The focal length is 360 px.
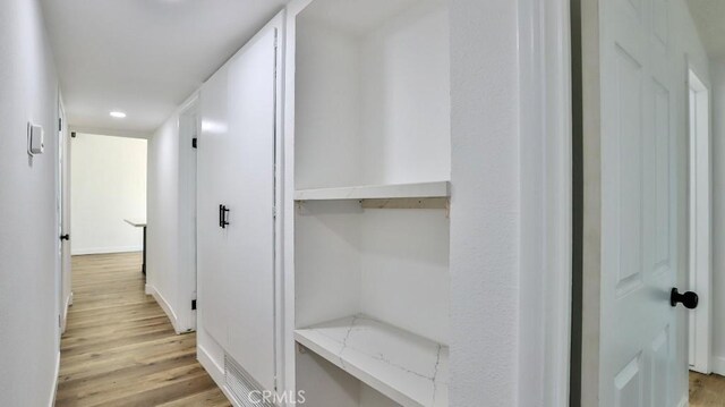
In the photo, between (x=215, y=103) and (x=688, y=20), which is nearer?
(x=688, y=20)

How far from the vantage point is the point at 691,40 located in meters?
1.28

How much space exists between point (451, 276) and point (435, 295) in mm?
659

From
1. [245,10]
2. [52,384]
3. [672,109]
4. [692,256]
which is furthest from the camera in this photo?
[52,384]

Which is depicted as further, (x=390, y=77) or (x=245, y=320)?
(x=245, y=320)

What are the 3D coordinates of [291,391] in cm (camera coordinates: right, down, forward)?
(-32, 84, 162)

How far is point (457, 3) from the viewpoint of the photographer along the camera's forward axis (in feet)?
2.69

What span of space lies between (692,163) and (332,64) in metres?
1.52

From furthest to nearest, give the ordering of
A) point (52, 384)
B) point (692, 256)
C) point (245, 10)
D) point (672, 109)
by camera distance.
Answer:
point (52, 384), point (245, 10), point (692, 256), point (672, 109)

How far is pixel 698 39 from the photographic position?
1372 mm

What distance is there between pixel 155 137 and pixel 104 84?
72.3 inches

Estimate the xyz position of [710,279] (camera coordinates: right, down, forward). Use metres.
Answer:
(1.39, 0.30, 1.44)

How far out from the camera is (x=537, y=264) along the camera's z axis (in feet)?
2.23

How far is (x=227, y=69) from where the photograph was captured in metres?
2.29

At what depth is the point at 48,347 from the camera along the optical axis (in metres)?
2.00

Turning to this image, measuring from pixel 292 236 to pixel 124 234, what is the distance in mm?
8329

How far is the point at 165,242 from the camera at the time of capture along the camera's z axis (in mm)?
4027

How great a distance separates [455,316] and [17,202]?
139 cm

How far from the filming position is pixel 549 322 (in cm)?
68

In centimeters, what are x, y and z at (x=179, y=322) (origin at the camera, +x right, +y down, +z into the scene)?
(-178, 116, 350)

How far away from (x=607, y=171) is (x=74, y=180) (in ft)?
31.1

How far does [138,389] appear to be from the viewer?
245cm
